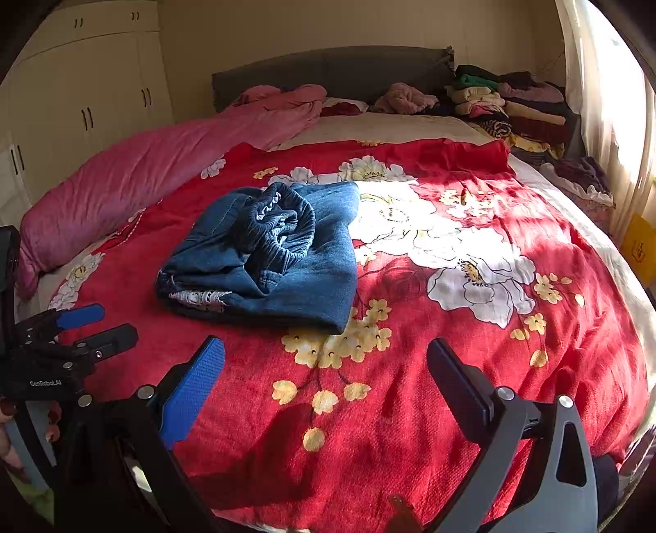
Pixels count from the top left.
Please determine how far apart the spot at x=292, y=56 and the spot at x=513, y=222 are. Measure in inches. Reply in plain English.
The distance of the spot at x=292, y=56 from the spot at x=513, y=222 is about 87.7 in.

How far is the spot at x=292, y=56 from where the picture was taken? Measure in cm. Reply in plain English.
Seen from the camera, the spot at x=292, y=56 lies at a depth of 154.6 cm.

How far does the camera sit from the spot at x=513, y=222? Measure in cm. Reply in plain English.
The range from the camera to the spot at x=513, y=222 is 26.4 cm.

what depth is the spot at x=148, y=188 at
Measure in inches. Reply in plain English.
The estimated depth of the spot at x=148, y=188 from the camera is 19.7 in.

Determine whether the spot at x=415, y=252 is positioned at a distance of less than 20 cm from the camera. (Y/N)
N.

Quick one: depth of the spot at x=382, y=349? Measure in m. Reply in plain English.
The camera is separated from the spot at x=382, y=349 by 0.178 m.

